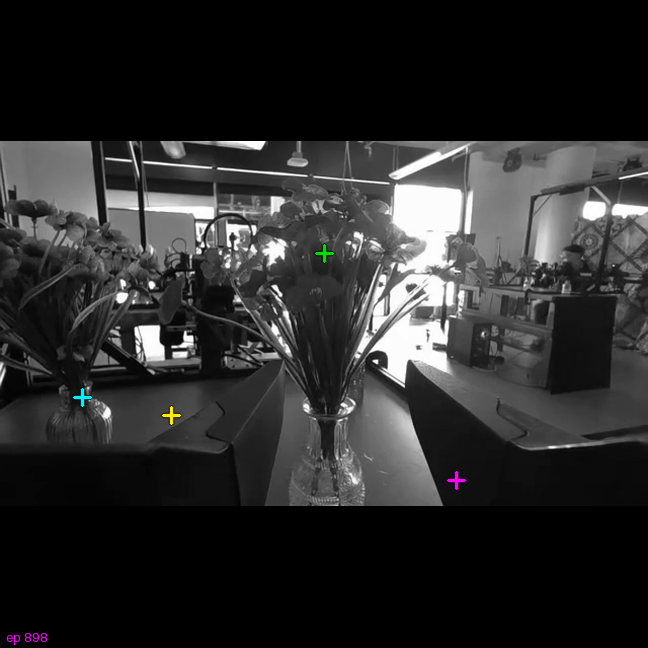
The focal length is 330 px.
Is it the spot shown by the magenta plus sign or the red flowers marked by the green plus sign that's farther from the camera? red flowers marked by the green plus sign
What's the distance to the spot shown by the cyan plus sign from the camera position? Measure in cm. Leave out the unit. 35.5
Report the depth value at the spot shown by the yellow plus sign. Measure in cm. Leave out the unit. 54.6
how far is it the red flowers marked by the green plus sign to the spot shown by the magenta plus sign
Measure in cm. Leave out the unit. 18.2
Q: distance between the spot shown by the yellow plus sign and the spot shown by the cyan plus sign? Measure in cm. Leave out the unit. 20.5
